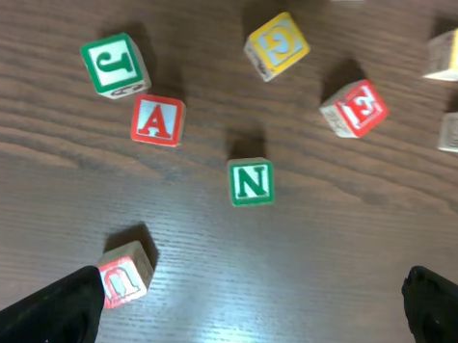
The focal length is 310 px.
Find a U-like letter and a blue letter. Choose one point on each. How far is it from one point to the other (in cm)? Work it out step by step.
U-like letter: pixel (125, 277), depth ~ 20.9 cm
Blue letter: pixel (277, 45), depth ~ 20.2 cm
Difference in the image plane ~ 18.3 cm
Depth difference = 20.9 - 20.2 = 0.7 cm
Total distance = sqrt(difference in the image plane**2 + depth difference**2) = sqrt(18.3**2 + 0.7**2) = 18.3 cm
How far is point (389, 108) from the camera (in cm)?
24.9
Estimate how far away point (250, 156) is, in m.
0.240
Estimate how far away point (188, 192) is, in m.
0.238
